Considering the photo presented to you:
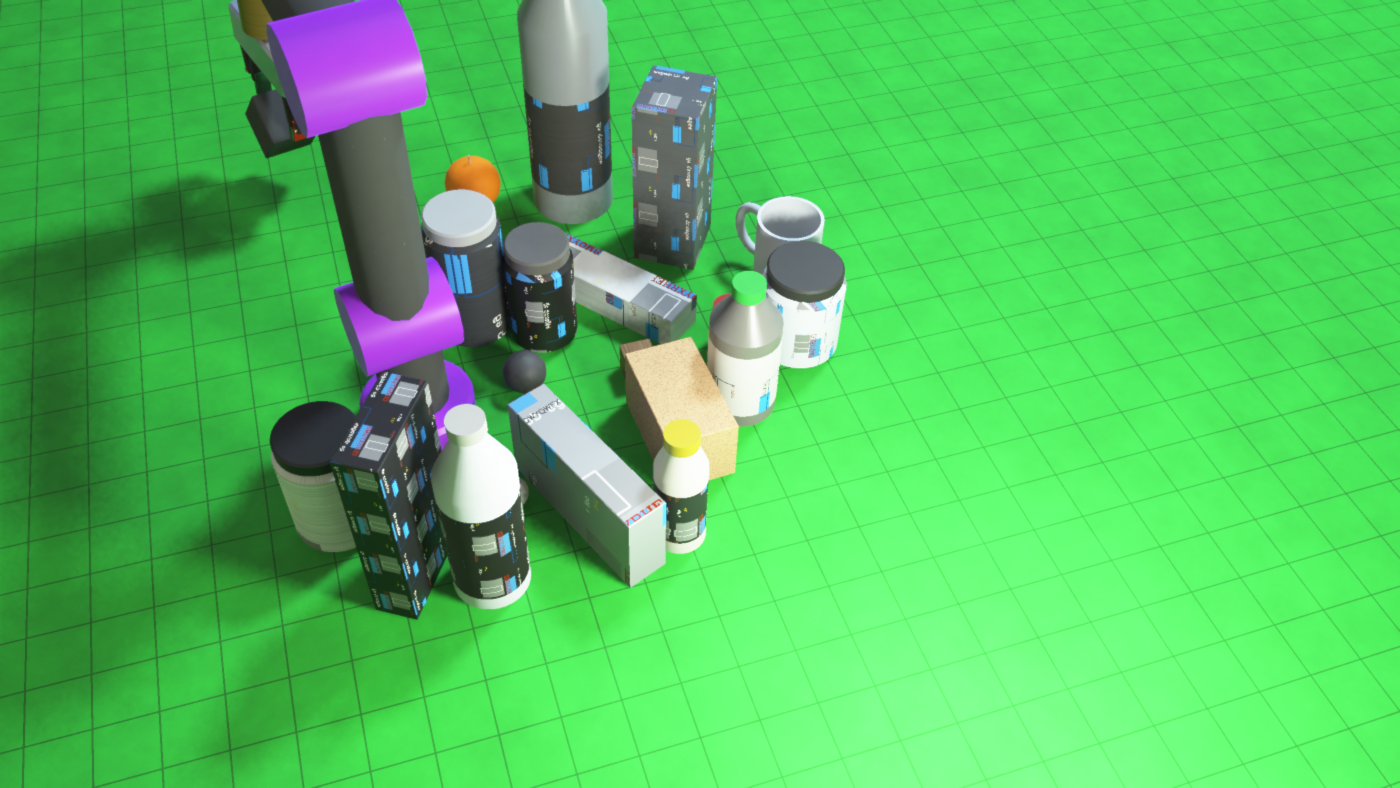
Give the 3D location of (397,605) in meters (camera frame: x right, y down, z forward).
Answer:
(-0.248, 0.173, 1.025)

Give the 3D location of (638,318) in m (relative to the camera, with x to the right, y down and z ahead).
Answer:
(-0.061, -0.075, 1.244)

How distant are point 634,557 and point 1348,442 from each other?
696mm

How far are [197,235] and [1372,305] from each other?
4.099 feet

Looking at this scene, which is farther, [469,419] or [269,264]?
[269,264]

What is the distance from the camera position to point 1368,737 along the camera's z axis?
989 mm

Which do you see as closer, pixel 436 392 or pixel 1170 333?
pixel 436 392

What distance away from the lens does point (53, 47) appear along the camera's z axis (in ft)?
5.12

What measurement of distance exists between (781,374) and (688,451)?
25.9 centimetres

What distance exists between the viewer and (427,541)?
1.02m

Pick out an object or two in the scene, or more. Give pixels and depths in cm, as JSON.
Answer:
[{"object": "bottle", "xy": [682, 485], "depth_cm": 101.4}]

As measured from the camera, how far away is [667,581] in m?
1.07

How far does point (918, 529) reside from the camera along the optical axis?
1.11m

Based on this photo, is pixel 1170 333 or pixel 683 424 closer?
pixel 683 424

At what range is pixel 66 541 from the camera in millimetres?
1077

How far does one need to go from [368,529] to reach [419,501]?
0.163ft

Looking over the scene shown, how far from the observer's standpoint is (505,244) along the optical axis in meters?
1.17

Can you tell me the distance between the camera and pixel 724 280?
4.316 ft
